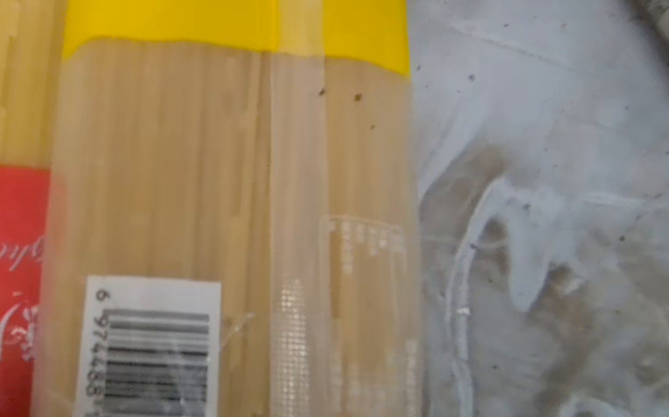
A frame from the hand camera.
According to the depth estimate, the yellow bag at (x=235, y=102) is 102 mm from the camera.
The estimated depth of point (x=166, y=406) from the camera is 84 mm.
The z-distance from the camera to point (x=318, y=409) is 92 mm.
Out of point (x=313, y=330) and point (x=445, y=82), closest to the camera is point (x=313, y=330).
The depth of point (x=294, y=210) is 100 mm.
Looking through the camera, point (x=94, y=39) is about 99 mm away.
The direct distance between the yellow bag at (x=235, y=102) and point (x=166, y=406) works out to 55 mm.
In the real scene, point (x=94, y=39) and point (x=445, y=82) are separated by 93 mm, point to point.
